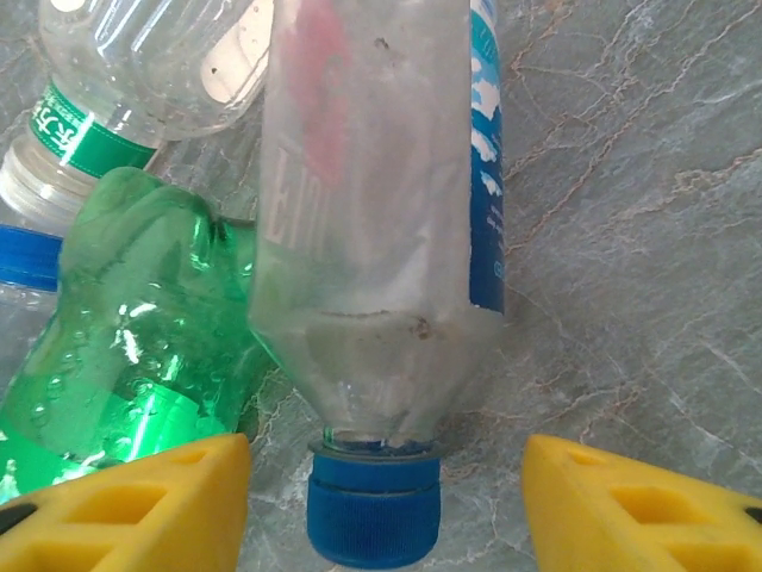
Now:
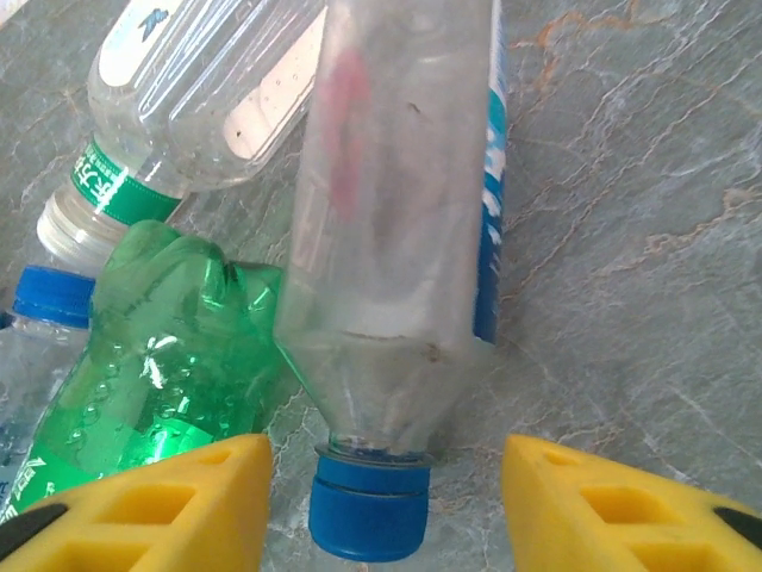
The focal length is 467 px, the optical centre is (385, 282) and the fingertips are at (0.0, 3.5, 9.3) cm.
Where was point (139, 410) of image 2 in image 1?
[111, 384]
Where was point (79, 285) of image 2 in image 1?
[45, 244]
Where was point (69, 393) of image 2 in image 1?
[35, 362]
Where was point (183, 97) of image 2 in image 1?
[147, 23]
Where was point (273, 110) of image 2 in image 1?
[251, 43]
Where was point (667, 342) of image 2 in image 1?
[698, 291]
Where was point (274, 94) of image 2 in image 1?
[252, 24]
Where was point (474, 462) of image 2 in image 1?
[480, 427]
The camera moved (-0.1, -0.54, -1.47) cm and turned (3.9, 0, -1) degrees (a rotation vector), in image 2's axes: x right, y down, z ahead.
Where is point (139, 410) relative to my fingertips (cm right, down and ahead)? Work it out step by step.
Match in image 1: (111, 384)
Lens distortion: small
With the camera's turn undone = (111, 384) rotated by (-3.9, 0, 1) degrees = (104, 413)
Disparity in x = 104 - 139 = -35 px
Pixels from centre = 104 - 385 = -281 px
Depth = (focal length · move right - pixels from centre · move ahead) / disparity = (467 · (-0.1) - (-281) · (-1.47)) / (-35) = (-46.7 - 413.07) / (-35) = -459.77 / (-35) = 13.1 cm
Right of the camera = (x - centre x) · depth / focal length = (139 - 385) · 13.1 / 467 = -6.9 cm
Down from the camera = (y - centre y) · depth / focal length = (410 - 282) · 13.1 / 467 = 3.6 cm
From the fingertips = (right, down, depth) - fingertips = (-6.9, 3.6, 13.1) - (0.0, 3.5, 9.3) = (-6.9, 0.1, 3.8) cm
Is that point where the fingertips would close? no
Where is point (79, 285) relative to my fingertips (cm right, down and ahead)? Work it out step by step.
Match in image 1: (45, 244)
Lens distortion: small
With the camera's turn undone = (45, 244) rotated by (-3.9, 0, 1) degrees = (47, 270)
Disparity in x = 47 - 79 = -32 px
Pixels from centre = 47 - 385 = -338 px
Depth = (focal length · move right - pixels from centre · move ahead) / disparity = (467 · (-0.1) - (-338) · (-1.47)) / (-32) = (-46.7 - 496.86) / (-32) = -543.56 / (-32) = 17.0 cm
Right of the camera ≈ -11.3 cm
Down from the camera ≈ 0.1 cm
From the fingertips = (right, down, depth) - fingertips = (-11.3, 0.1, 17.0) - (0.0, 3.5, 9.3) = (-11.3, -3.4, 7.7) cm
Is that point where the fingertips would close? no
